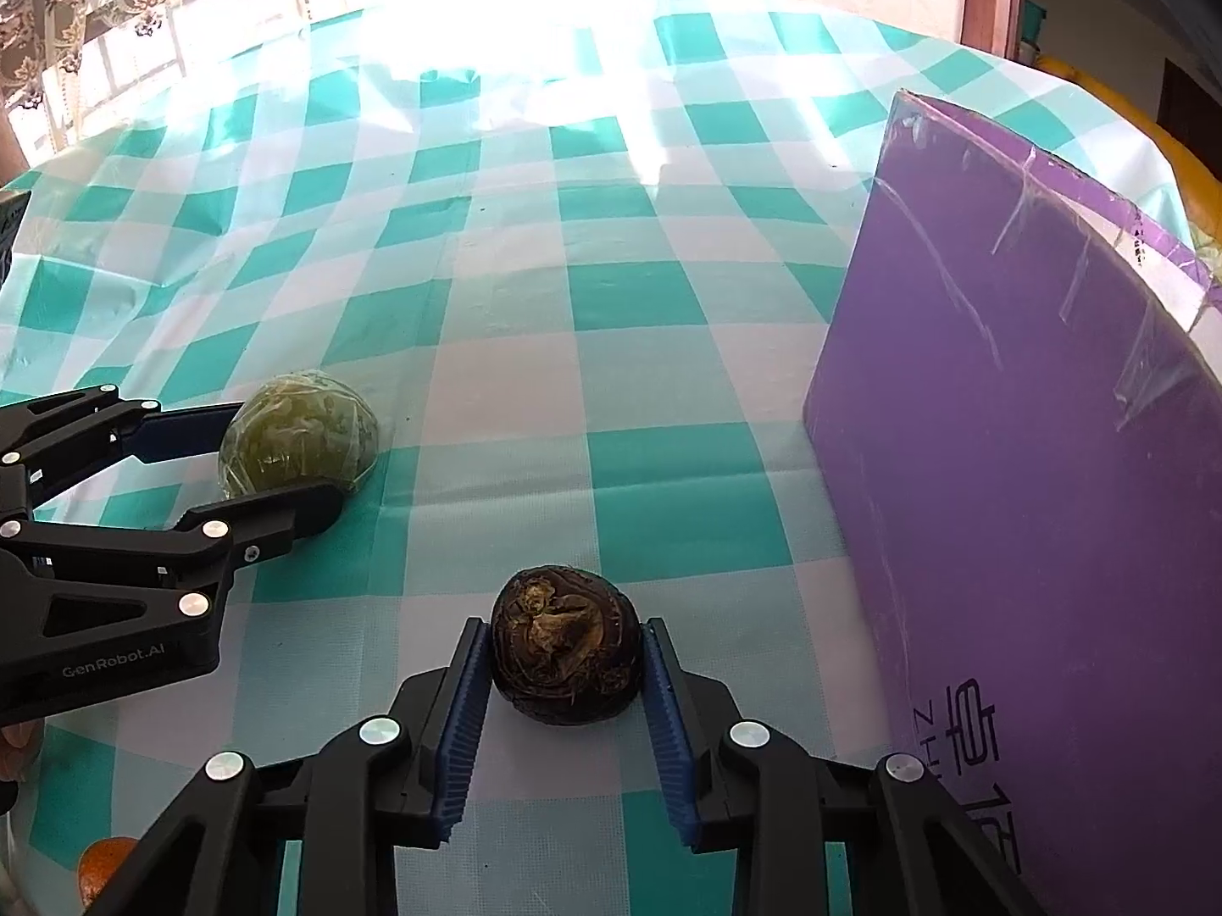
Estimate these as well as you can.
- Ignore everything else; how wide is the dark brown wrinkled fruit at (566, 644)?
- 0.034 m, roughly.
- Could you check which is nearer to the camera, the green fruit at (299, 445) or the dark brown wrinkled fruit at (566, 644)?
- The nearer one is the dark brown wrinkled fruit.
